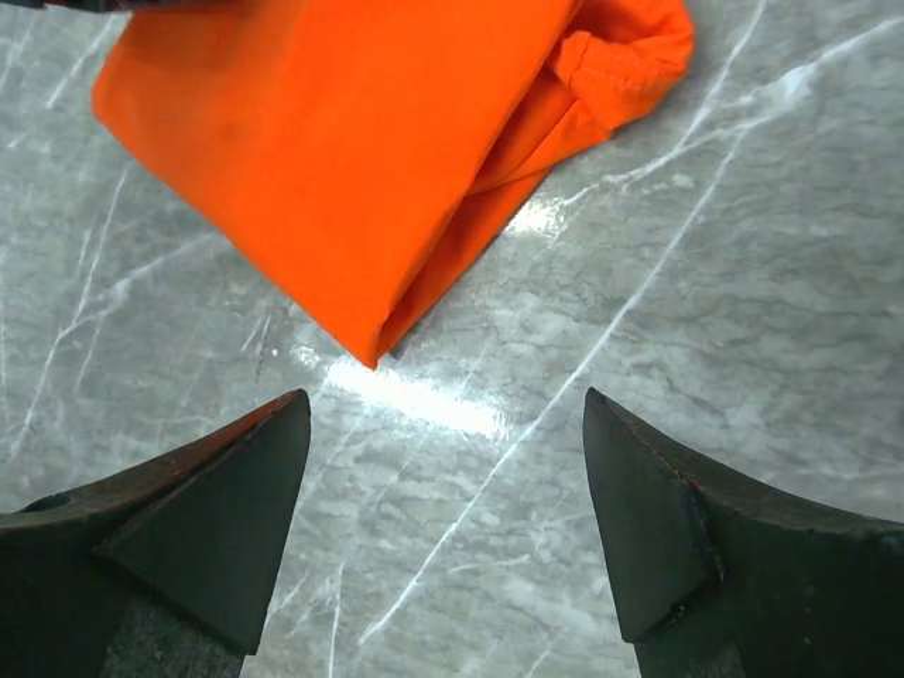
> How far must the jaws travel forward to reach the level of the orange cloth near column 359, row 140 in inches?
6.0
> Looking at the image, how far left or right of the fingertips is the orange cloth in inches?
1.7 left
